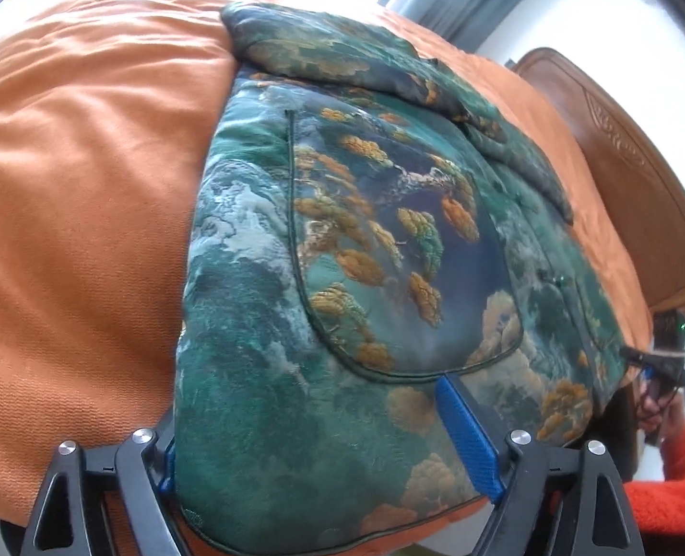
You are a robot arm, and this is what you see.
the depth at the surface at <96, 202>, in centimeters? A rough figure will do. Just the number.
9
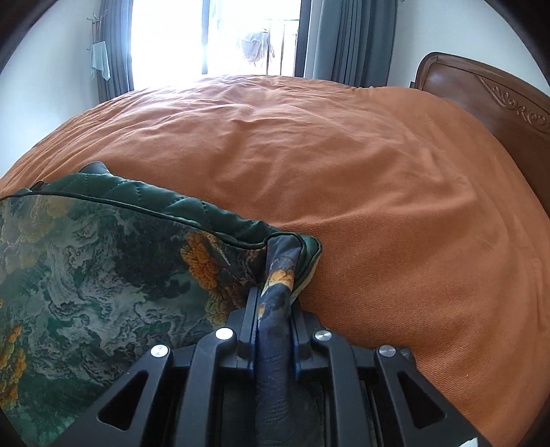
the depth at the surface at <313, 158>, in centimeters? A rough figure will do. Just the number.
19
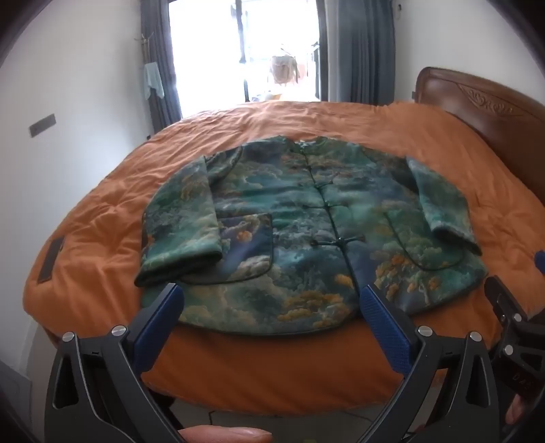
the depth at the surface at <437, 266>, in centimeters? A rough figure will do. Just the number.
23
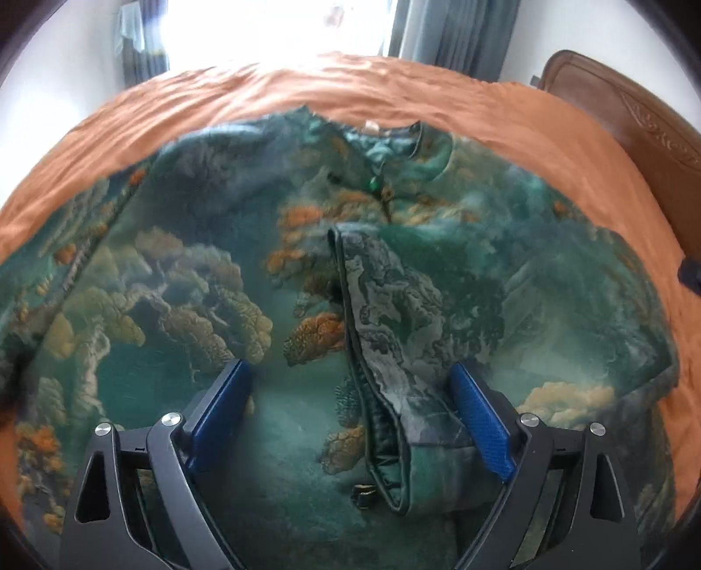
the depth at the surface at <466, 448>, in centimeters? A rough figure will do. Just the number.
8
